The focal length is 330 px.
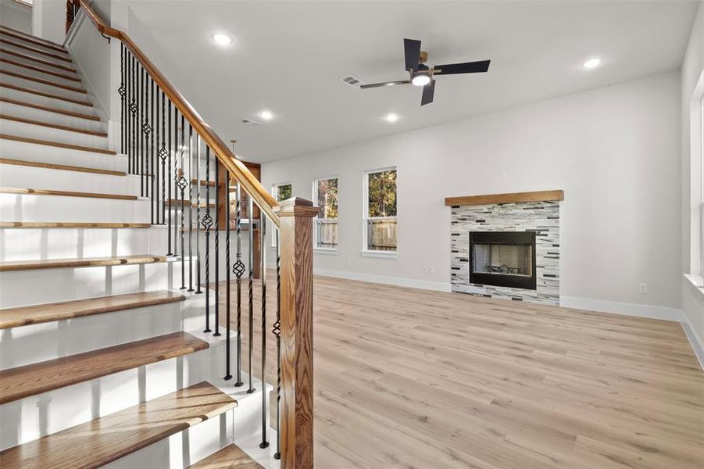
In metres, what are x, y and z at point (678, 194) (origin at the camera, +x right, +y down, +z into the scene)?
(3.84, -0.47, 3.90)

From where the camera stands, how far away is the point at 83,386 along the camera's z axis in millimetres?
1221

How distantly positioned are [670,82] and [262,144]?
675cm

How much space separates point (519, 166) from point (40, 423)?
220 inches

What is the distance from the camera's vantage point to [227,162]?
4.86 ft

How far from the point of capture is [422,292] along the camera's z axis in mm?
5695

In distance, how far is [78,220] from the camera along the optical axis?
206 centimetres

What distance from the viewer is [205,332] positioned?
1713mm

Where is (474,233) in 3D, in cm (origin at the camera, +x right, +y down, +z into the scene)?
(201, -2, 544)

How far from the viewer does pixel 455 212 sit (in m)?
5.70

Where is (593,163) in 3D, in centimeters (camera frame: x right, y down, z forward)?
(323, -94, 443)

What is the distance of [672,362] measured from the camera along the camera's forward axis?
8.82ft

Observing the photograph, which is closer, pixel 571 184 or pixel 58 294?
pixel 58 294

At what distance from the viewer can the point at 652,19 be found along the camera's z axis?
3.00 m

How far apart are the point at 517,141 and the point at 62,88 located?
18.9 feet

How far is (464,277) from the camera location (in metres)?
5.55

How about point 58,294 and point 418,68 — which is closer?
point 58,294

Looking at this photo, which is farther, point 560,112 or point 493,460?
point 560,112

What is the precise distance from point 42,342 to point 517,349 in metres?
3.24

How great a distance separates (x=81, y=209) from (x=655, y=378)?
407cm

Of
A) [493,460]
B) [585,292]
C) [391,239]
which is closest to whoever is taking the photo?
[493,460]

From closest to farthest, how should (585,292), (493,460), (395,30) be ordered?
(493,460) → (395,30) → (585,292)

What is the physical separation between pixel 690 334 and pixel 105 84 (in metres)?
6.16
